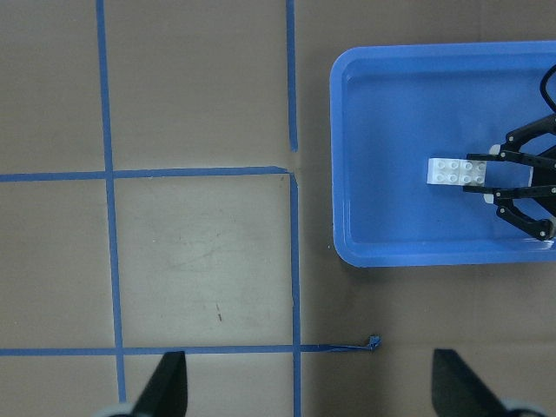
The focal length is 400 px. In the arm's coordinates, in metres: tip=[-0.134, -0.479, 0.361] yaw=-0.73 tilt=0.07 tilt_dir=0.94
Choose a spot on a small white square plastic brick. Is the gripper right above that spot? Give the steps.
Small white square plastic brick: pixel (446, 171)
Spot straight below the gripper: (294, 241)
Error right in the picture ~ 0.189 m
Error up in the picture ~ 0.087 m
Picture right, in the arm's axes = (cos(yaw), sin(yaw)) = (cos(-0.73), sin(-0.73)) = (0.745, -0.667)
Picture up, in the arm's axes = (-sin(yaw), cos(yaw)) = (0.667, 0.745)
Move = error right * picture right + error up * picture up = 0.189 * (0.745, -0.667) + 0.087 * (0.667, 0.745) = (0.199, -0.061) m
Goal = tip + move = (-0.134, -0.479) + (0.199, -0.061) = (0.065, -0.540) m
Length of the move = sqrt(0.199**2 + (-0.061)**2) = 0.208 m
Lined up (within 0.02 m)? 0.208 >= 0.02, so no
